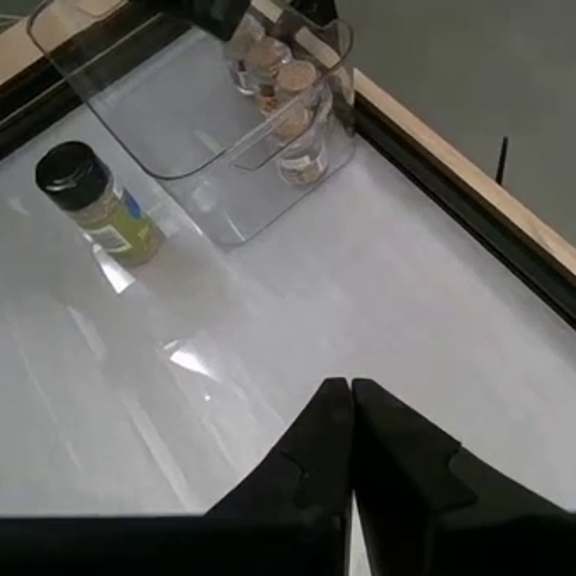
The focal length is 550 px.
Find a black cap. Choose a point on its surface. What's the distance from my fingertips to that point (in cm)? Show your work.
Where the fingertips would meet: pixel (350, 401), depth ~ 10.9 cm
Black cap: pixel (72, 170), depth ~ 36.6 cm
Forward = object depth - fingertip depth = 36.6 - 10.9 = 25.7 cm
Right of the fingertips ~ -16.0 cm
Down from the fingertips ~ -11.0 cm
Straight-line distance = sqrt(forward**2 + right**2 + down**2) = sqrt(25.7**2 + (-16.0)**2 + (-11.0)**2) = 32.2 cm
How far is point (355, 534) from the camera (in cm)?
8.7
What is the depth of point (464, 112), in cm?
151.4
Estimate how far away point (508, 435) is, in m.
0.34
